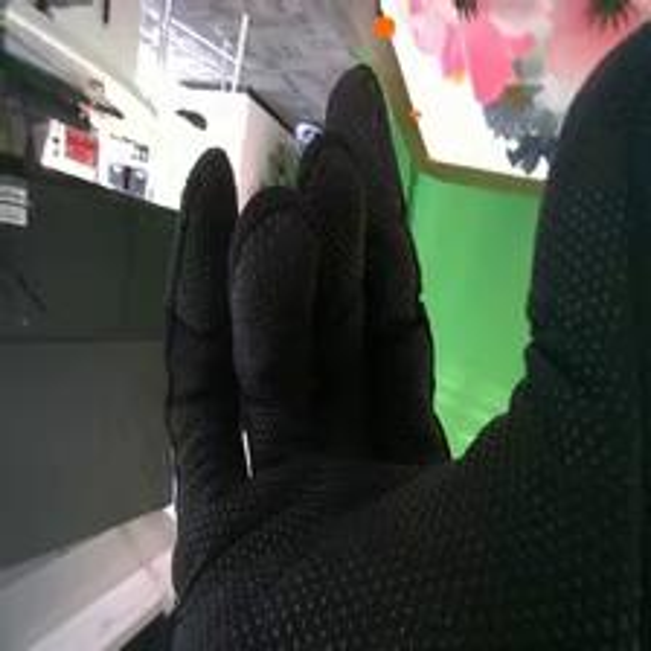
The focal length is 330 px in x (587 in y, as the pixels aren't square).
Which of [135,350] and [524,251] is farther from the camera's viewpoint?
[524,251]

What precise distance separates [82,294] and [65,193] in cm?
9.6

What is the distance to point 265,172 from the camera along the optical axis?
10.206 feet

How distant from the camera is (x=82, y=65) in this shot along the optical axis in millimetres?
437

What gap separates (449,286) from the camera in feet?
4.15

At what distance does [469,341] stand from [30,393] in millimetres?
1230

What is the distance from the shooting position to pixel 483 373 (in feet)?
3.95

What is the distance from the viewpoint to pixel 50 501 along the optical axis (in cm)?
55.7

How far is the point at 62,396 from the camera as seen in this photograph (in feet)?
1.81

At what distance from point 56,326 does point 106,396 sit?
108 mm

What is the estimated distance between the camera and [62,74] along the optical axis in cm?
47.3

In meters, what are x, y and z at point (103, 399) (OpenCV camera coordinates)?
(-0.415, 0.079, 0.600)

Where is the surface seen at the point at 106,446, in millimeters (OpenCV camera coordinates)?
(-421, 130, 615)

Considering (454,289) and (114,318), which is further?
(454,289)

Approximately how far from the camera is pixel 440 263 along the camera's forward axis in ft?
4.20

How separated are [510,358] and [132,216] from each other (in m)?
1.17

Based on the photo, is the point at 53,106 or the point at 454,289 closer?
the point at 53,106

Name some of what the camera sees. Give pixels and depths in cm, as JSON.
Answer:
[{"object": "striped white label", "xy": [13, 201], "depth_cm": 47.4}]
